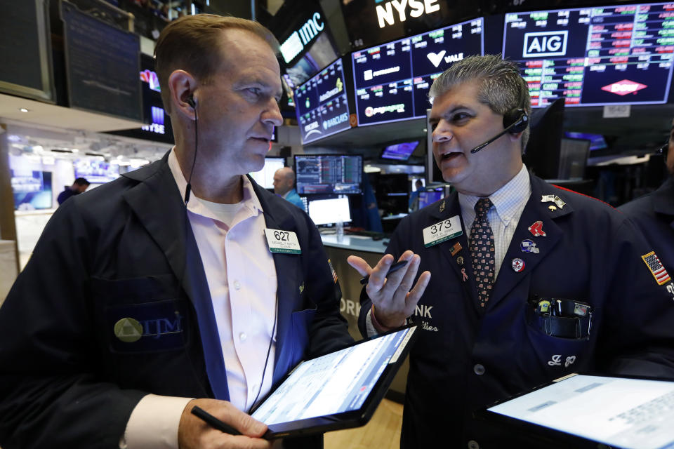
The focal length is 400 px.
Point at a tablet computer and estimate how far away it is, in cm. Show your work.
Pixel: (335, 387)
Edges: (265, 435), (416, 332)
Span in the image = sqrt((416 - 265)**2 + (435 - 332)**2) = 183 px
Actual span ~ 26.1 cm
Depth = focal length * actual span / span in the image = 400 * 26.1 / 183 = 57.0 cm
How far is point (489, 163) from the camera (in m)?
0.826
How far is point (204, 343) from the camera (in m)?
0.622
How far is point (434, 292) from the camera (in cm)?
82.6
